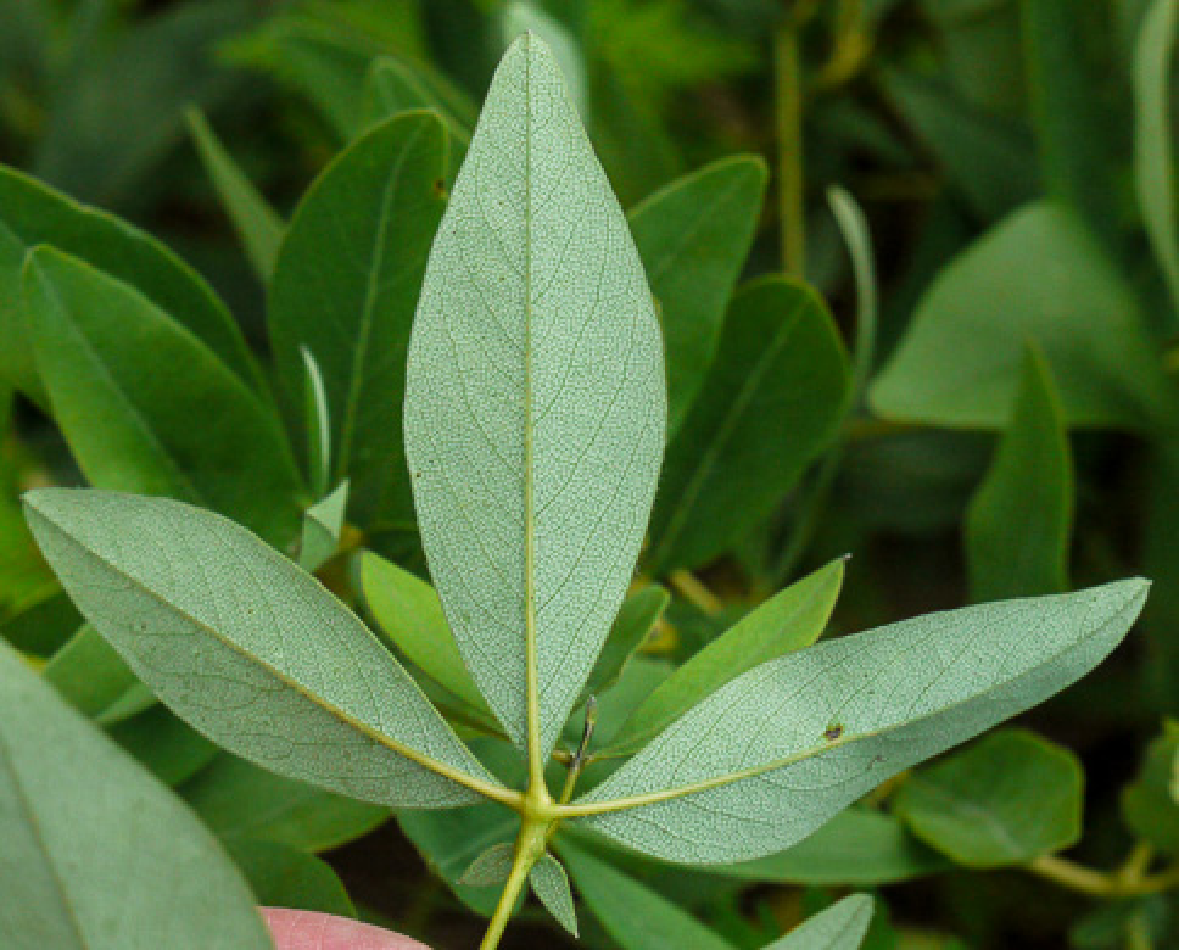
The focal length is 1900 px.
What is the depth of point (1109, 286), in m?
0.266
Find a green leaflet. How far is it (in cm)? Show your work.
Location: (532, 405)
Edges: (532, 40), (537, 756)
Size in the image = √((537 - 532)² + (756 - 40)²) = 716 px
Actual size ≈ 6.3 cm
Depth = focal length · actual size / size in the image = 1900 · 6.3 / 716 = 16.7 cm
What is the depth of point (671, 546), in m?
0.235
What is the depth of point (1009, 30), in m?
0.291
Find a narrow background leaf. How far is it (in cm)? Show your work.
Location: (1024, 500)
Edges: (1009, 595), (1043, 359)
Size in the image = √((1043 - 1009)² + (595 - 359)²) = 238 px
Actual size ≈ 2.9 cm
Depth = focal length · actual size / size in the image = 1900 · 2.9 / 238 = 23.2 cm
